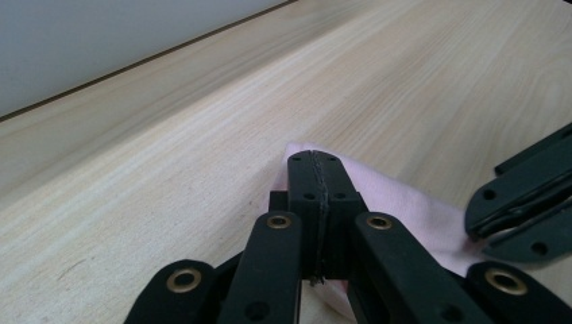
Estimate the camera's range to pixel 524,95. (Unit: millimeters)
Approx. 207 millimeters.
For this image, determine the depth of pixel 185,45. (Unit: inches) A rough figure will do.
Approx. 7 inches.
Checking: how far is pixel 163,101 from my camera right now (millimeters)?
Approx. 151 millimeters.
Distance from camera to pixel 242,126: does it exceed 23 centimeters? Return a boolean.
False
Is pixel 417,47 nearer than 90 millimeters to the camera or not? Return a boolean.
False
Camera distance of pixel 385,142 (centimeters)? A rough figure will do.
Approx. 16 centimeters.
